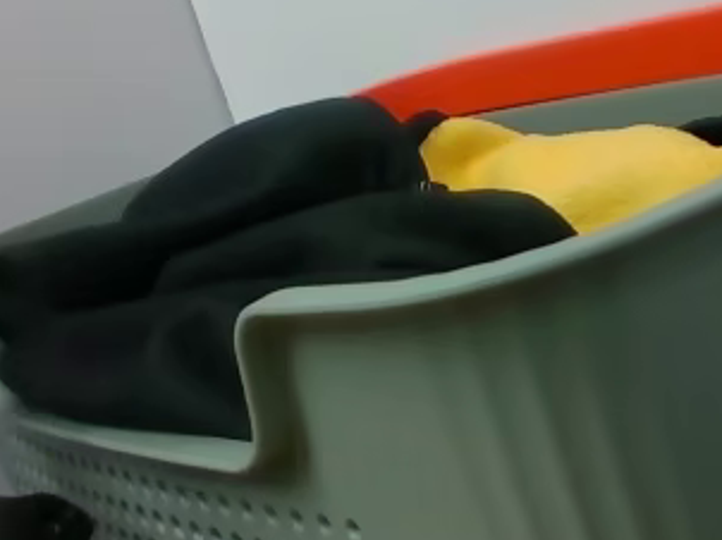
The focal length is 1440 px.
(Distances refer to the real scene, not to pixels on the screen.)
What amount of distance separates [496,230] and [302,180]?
0.105m

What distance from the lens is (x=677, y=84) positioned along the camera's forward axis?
1.600 ft

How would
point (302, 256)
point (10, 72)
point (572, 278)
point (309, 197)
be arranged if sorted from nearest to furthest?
point (572, 278) → point (302, 256) → point (309, 197) → point (10, 72)

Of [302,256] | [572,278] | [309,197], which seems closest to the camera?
[572,278]

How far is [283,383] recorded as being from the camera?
28.8 cm

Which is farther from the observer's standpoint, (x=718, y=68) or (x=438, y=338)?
(x=718, y=68)

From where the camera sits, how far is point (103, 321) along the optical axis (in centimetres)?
39.2

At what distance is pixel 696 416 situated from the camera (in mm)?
251

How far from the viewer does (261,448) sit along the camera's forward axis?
0.300 m

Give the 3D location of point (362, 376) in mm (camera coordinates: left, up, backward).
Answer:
(0, -20, -271)

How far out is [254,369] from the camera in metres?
0.286

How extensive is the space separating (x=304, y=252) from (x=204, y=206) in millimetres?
80

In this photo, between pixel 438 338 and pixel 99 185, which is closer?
pixel 438 338

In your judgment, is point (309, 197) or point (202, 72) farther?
point (202, 72)

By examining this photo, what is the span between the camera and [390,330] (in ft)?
0.847

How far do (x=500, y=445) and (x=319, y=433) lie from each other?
4.9cm

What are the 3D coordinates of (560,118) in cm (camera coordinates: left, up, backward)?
(-7.4, 5.7, -53.4)

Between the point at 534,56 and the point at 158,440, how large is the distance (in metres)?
0.254

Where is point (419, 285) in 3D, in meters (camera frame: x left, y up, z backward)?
(-0.010, -0.003, -0.253)

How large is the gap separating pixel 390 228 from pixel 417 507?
0.092 meters

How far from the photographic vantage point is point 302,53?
2.273ft

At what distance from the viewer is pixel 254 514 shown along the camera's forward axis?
33.0 cm

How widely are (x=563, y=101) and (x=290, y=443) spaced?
0.270 metres
